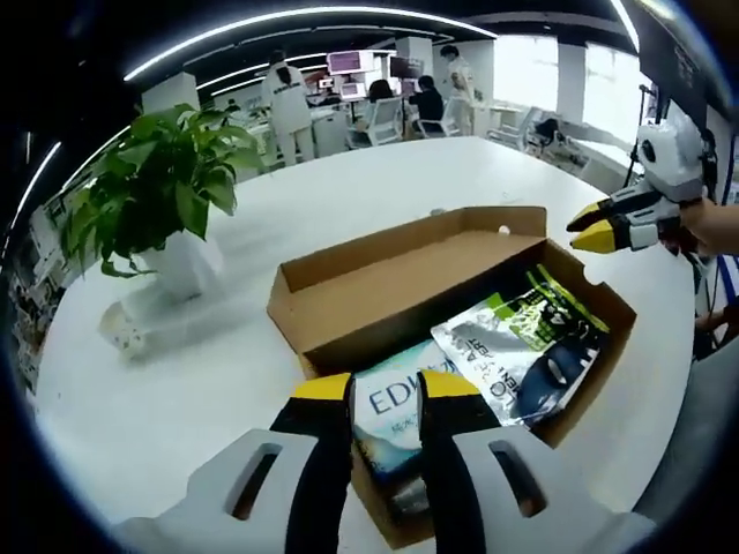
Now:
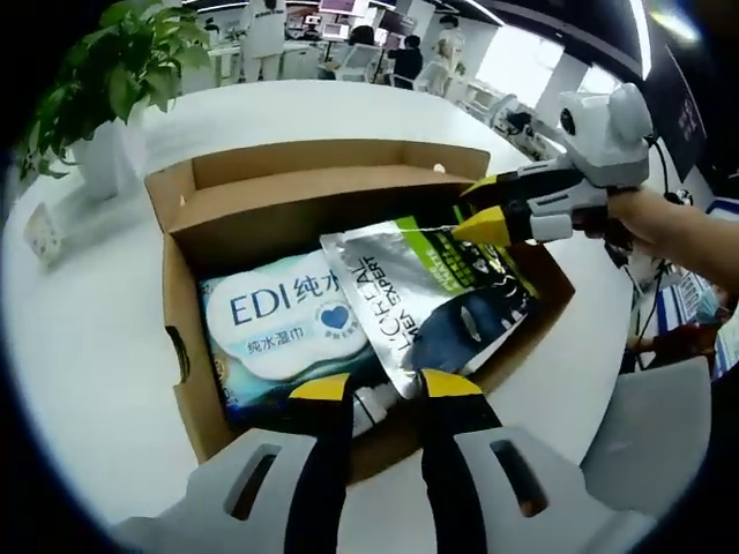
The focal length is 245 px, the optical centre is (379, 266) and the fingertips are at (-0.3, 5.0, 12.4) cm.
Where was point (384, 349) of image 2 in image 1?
[498, 407]
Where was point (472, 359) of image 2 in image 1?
[561, 399]
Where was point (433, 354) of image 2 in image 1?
[532, 403]
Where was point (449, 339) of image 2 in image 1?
[543, 388]
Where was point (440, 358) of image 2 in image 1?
[538, 404]
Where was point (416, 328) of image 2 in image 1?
[517, 386]
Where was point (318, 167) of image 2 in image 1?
[397, 255]
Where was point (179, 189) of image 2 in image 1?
[285, 303]
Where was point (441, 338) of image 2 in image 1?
[537, 389]
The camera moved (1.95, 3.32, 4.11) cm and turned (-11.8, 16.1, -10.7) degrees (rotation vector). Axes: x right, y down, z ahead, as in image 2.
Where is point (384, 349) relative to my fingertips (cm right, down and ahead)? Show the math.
Same point in image 1: (498, 407)
Lens distortion: too large to triangulate
Depth ≈ 12.9 cm
Right of the camera = (x - centre x) · depth / focal length = (384 - 379) · 12.9 / 245 = 0.3 cm
Down from the camera = (y - centre y) · depth / focal length = (349 - 266) · 12.9 / 245 = 4.4 cm
From the fingertips = (right, down, depth) - fingertips = (0.3, 4.4, 12.9) - (-0.3, 5.0, 12.4) = (0.6, -0.6, 0.5) cm
Between the fingers? yes
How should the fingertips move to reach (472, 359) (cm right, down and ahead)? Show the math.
Same point in image 1: (561, 399)
Lens distortion: too large to triangulate
Depth ≈ 13.9 cm
Right of the camera ≈ 5.9 cm
Down from the camera ≈ 5.9 cm
From the fingertips = (right, down, depth) - fingertips = (5.9, 5.9, 13.9) - (-0.3, 5.0, 12.4) = (6.2, 0.9, 1.5) cm
Between the fingers? no
